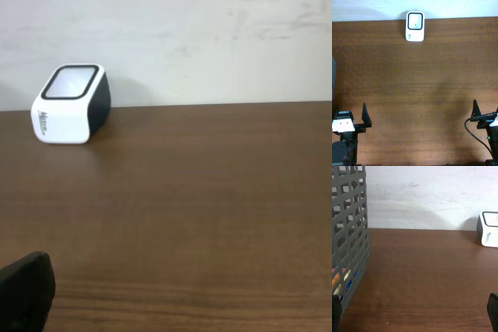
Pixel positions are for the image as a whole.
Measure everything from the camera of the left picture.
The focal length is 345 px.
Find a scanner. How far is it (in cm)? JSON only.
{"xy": [72, 104], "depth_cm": 50.3}
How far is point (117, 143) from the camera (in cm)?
52.6
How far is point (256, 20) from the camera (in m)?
0.569
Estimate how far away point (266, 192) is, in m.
0.405
